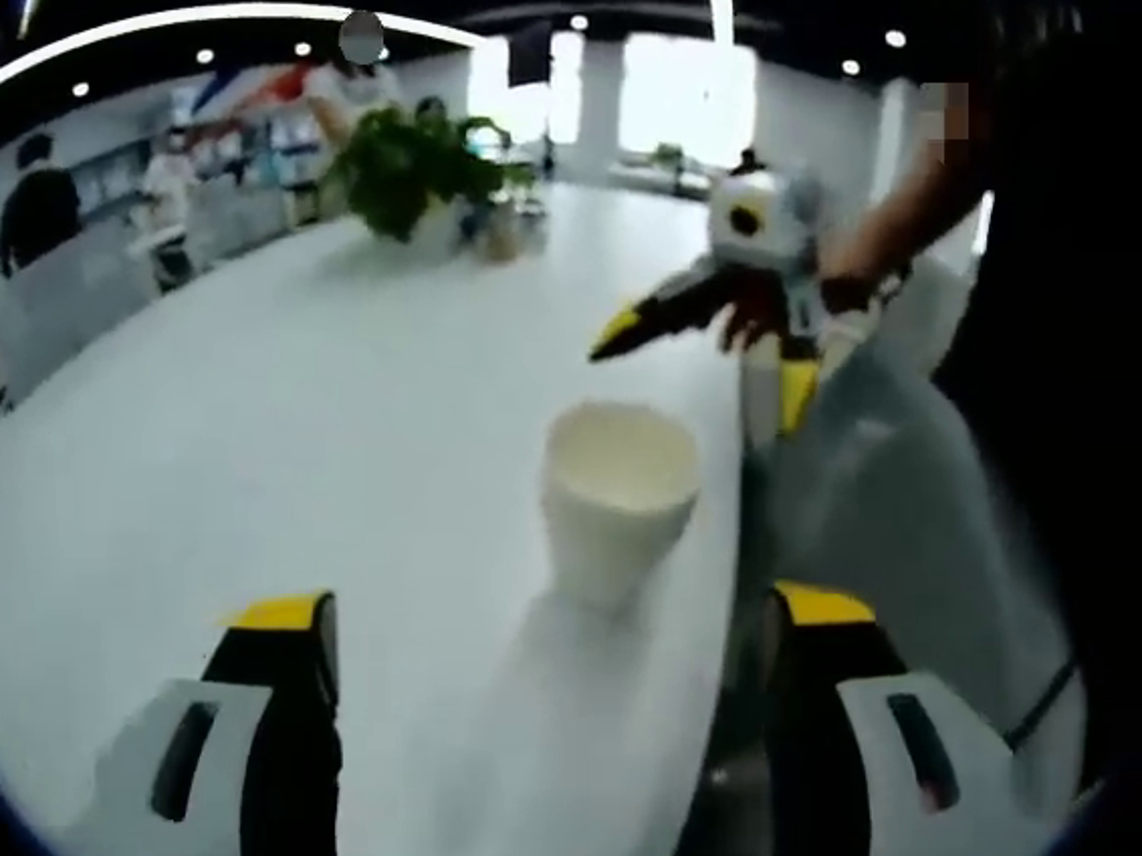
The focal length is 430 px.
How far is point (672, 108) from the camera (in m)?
4.018
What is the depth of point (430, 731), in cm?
17.1
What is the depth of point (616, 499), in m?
0.167
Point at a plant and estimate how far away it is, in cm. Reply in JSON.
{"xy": [400, 166], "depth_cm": 57.0}
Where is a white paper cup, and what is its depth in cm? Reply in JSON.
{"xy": [620, 475], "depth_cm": 17.9}
